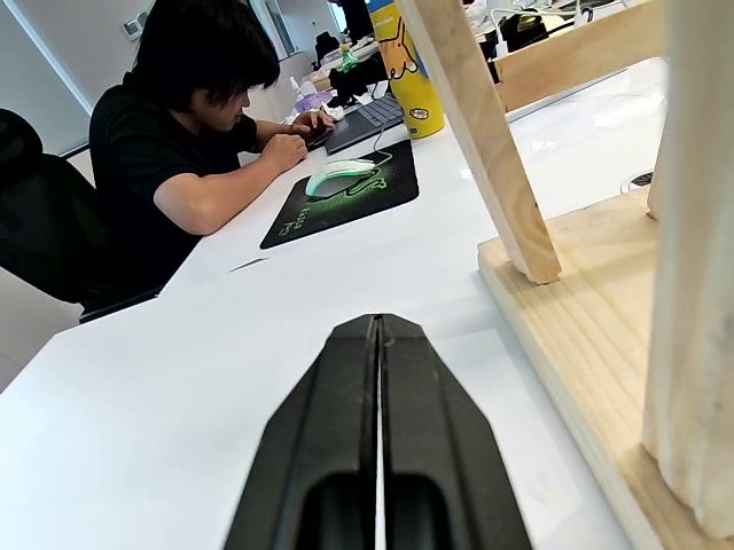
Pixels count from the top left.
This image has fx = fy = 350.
Q: I need to know which of point (621, 394) and point (507, 301) is farther from the camera. Answer in a sentence.
A: Point (507, 301) lies farther out.
Q: Check whether point (139, 489) lies at a greater depth than point (438, 140).
A: no
Q: I want to know how far point (119, 105) is from the camera. I need it in cm. Answer in a sentence.
A: It's roughly 67.0 cm from the lens.
Q: Where along the depth axis is point (170, 494), counting from the camera in cm? Tell me briefly.
A: Estimated at 22.3 cm.
